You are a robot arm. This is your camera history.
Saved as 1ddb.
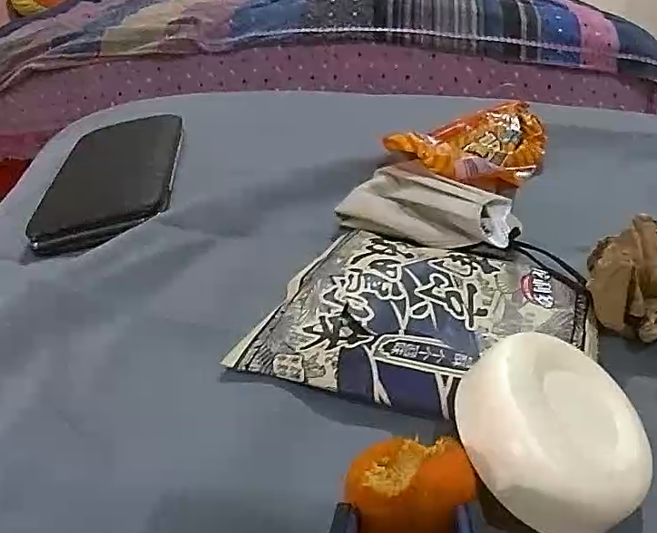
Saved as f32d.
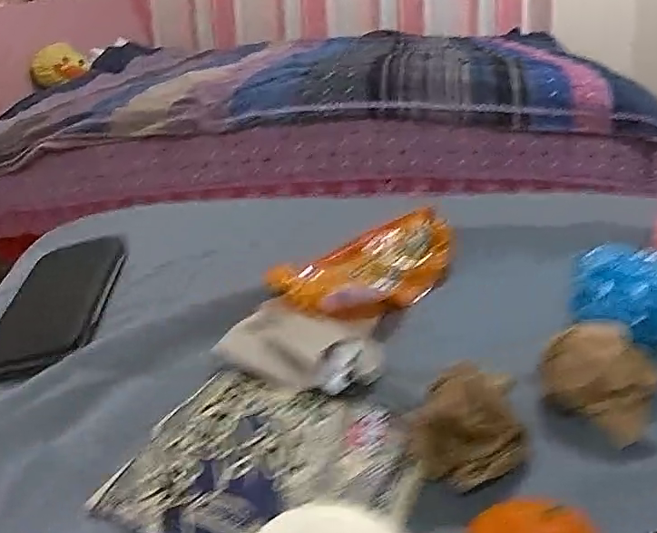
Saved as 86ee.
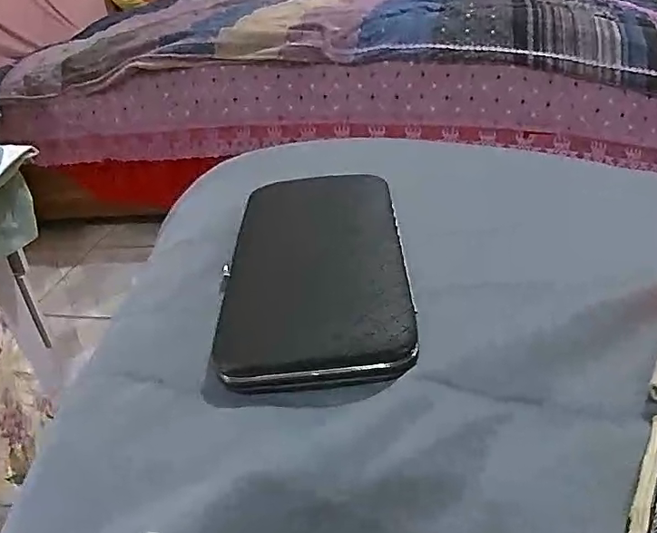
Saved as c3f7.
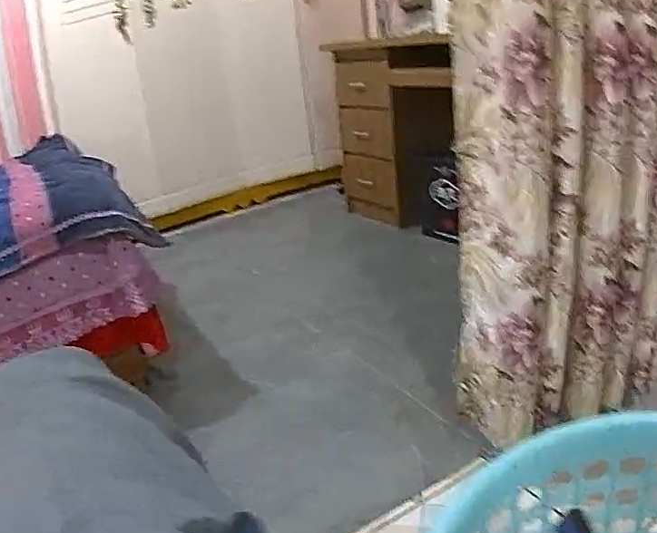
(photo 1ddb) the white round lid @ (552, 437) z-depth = 121 mm
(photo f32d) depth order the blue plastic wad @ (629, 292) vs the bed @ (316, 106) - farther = The bed
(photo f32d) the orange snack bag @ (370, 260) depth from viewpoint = 353 mm
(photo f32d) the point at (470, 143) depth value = 1155 mm
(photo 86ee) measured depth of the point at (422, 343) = 215 mm
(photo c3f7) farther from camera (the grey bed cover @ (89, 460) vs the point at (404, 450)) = The point at (404, 450)
